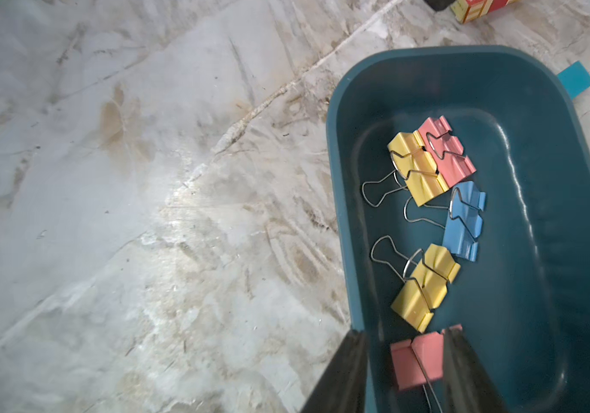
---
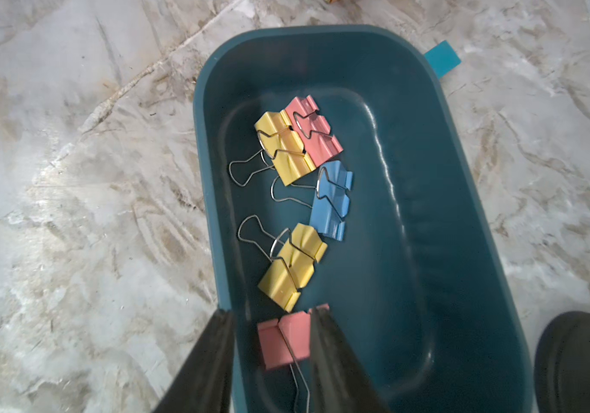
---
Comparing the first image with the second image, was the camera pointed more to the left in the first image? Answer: Yes
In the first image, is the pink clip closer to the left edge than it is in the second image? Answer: No
